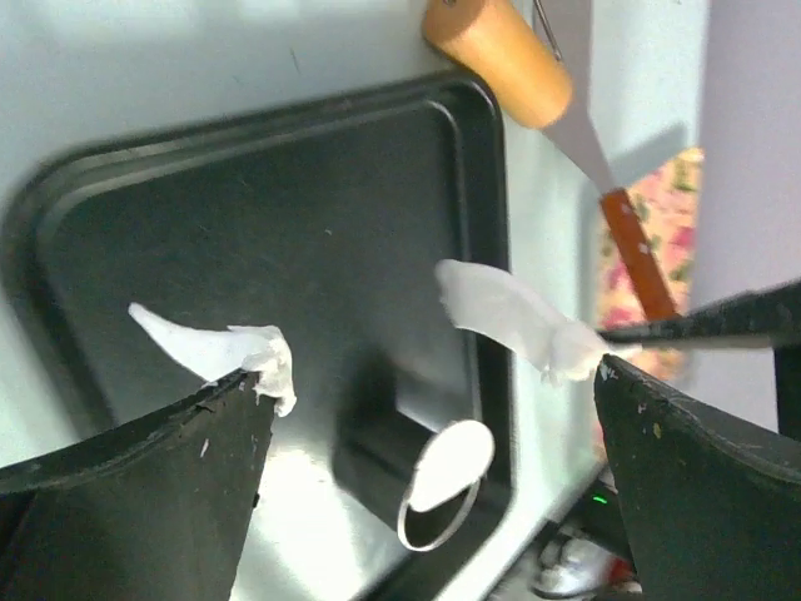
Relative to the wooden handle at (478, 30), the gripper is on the left.
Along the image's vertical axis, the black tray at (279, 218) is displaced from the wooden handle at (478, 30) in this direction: down.
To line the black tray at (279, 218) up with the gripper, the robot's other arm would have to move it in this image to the right.
